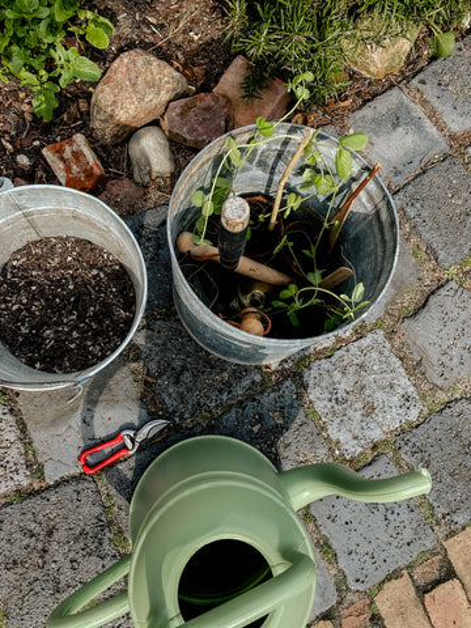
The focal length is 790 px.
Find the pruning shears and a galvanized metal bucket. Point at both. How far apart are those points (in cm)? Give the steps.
Pruning shears: pixel (122, 438), depth ≈ 147.1 cm
Galvanized metal bucket: pixel (264, 179), depth ≈ 141.8 cm
Offset in the image plane ≈ 54.2 cm
Depth offset = 147.1 - 141.8 = 5.3 cm
Straight-line distance = sqrt(offset in the image plane^2 + depth offset^2) = sqrt(54.2^2 + 5.3^2) = 54.5 cm
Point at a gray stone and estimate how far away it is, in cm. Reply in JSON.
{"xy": [373, 531], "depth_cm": 153.6}
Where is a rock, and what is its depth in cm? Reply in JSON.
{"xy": [132, 94], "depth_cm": 153.0}
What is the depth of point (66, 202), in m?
1.37
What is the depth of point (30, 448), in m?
1.48
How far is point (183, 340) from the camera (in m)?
1.53
